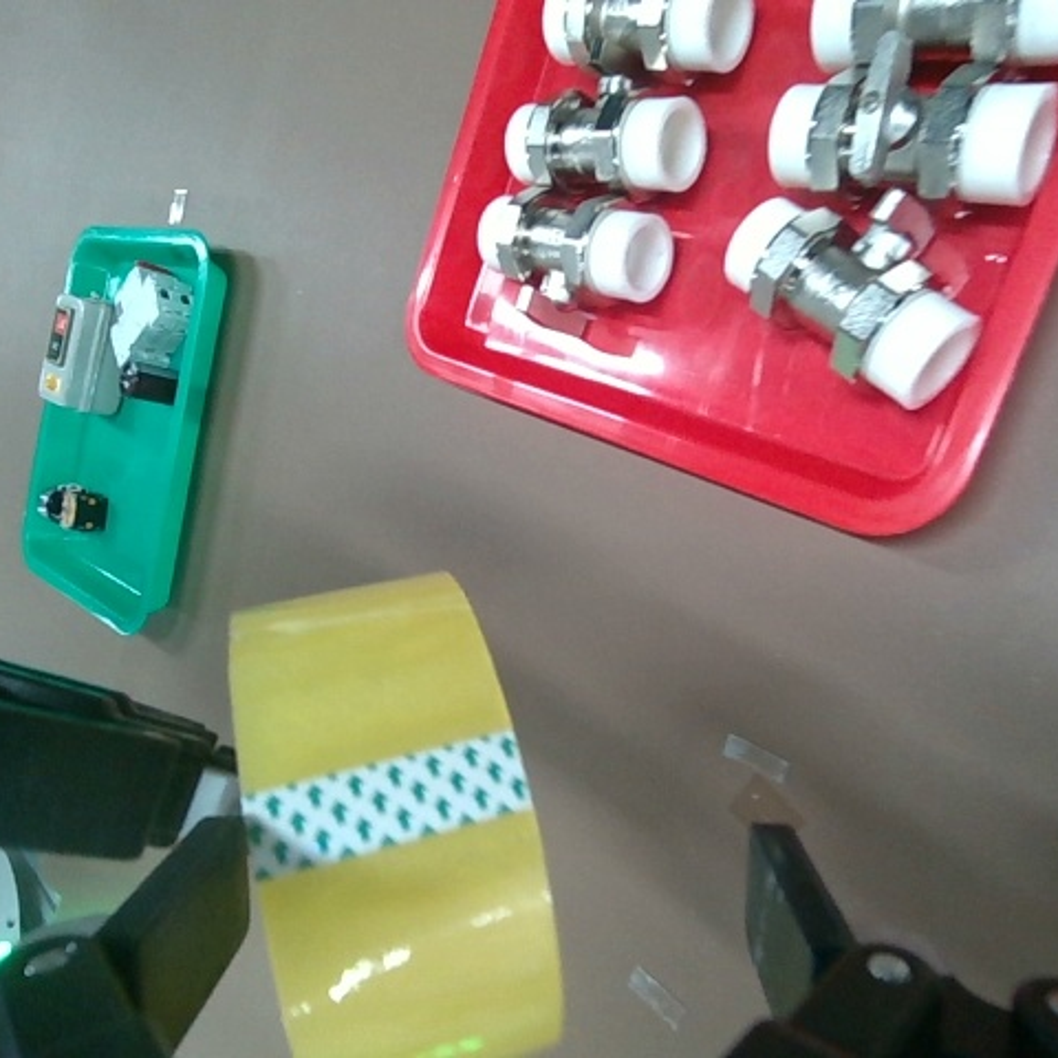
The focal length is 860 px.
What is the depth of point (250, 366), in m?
0.660
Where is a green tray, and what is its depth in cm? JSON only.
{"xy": [133, 457], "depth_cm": 75.7}
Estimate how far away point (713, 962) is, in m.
0.393
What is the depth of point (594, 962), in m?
0.432
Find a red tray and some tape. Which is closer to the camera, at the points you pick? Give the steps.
Red tray: at (682, 380), depth ≈ 42.1 cm
Tape: at (408, 799), depth ≈ 16.5 cm
Compare the depths: 16.5 < 42.1
Closer: tape
